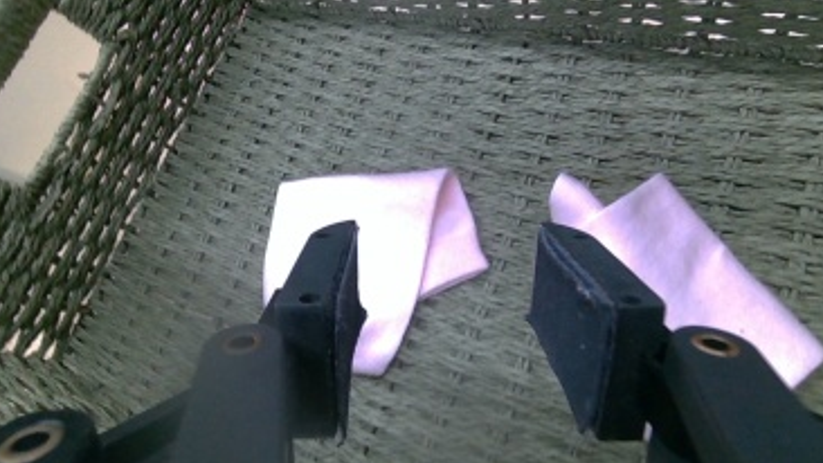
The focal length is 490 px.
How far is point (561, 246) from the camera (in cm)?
9.2
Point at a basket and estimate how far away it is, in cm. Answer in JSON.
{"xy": [612, 70], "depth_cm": 22.3}
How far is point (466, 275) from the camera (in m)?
0.211
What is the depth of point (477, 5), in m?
0.242
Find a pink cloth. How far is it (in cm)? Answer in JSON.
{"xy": [648, 225], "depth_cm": 17.1}
